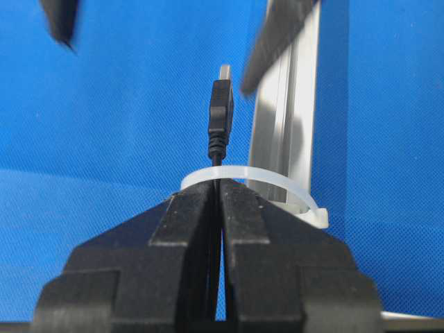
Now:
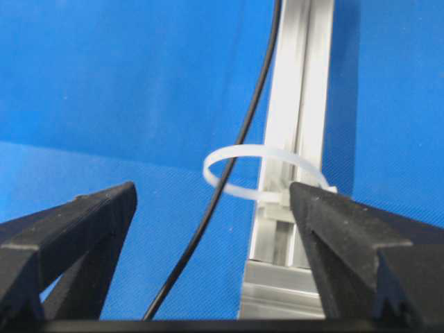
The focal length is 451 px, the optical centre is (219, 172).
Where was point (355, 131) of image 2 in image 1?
[346, 145]
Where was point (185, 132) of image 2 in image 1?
[165, 149]
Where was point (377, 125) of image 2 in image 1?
[370, 138]
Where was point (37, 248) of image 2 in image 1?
on the gripper
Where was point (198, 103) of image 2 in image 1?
[178, 118]
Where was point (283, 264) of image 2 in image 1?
hidden
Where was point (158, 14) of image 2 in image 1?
[136, 24]
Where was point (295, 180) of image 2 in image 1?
[282, 200]
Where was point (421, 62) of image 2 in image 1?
[414, 70]
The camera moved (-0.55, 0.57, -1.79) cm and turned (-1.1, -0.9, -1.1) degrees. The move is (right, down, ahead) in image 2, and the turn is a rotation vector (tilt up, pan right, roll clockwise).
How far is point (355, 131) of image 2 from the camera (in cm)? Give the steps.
Match in image 1: (346, 145)
Lens distortion: small
Without the rotation = (346, 145) rotated by (1.1, 0.9, 1.1) degrees = (354, 139)
Shift in y = 139 - 131 = 8 px, too small to triangulate
Estimated depth ~ 26.5 cm
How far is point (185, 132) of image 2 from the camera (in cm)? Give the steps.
Match in image 1: (165, 149)
Lens distortion: small
Without the rotation = (165, 149) rotated by (1.1, 0.9, 1.1) degrees = (173, 139)
Shift in x = 173 - 185 = -12 px
Pixels from centre = 173 - 219 = -46 px
Depth = (focal length * move right - pixels from centre * move ahead) / shift = (451 * (-0.55) - (-46) * (-1.79)) / (-12) = (-248.05 - 82.34) / (-12) = -330.39 / (-12) = 27.5 cm
